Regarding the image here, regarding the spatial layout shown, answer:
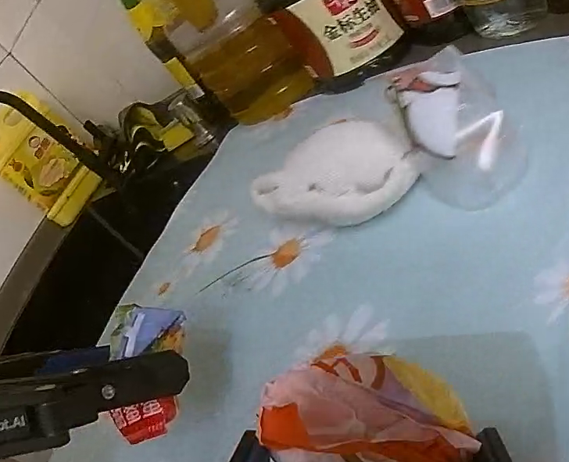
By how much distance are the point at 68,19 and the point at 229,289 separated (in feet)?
1.933

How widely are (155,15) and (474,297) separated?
1.534 ft

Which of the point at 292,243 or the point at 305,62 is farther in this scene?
the point at 305,62

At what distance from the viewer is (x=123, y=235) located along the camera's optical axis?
817 mm

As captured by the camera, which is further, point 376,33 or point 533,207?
point 376,33

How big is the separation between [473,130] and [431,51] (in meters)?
0.204

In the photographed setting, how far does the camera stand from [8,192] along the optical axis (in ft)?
2.538

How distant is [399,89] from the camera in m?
0.217

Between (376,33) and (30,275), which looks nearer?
(376,33)

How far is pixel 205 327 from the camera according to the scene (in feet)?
1.000

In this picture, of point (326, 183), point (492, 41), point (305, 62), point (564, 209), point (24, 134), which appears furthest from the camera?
point (24, 134)

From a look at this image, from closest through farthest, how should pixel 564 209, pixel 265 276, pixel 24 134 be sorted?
1. pixel 564 209
2. pixel 265 276
3. pixel 24 134

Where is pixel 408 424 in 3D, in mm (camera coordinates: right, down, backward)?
(26, 41, -94)

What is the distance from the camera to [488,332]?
17.5 centimetres

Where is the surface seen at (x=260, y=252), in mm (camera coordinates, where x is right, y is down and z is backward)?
(-16, 14, -320)

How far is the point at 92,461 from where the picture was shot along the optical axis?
0.296m

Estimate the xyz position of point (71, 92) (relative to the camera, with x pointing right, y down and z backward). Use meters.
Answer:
(-0.396, -0.267, -0.805)

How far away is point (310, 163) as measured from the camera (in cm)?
25.5

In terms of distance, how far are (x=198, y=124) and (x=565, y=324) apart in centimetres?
47.1

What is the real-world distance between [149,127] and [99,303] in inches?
12.98

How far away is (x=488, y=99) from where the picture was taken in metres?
0.203

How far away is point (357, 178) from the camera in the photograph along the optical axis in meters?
0.243

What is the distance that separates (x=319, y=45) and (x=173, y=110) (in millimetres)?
216
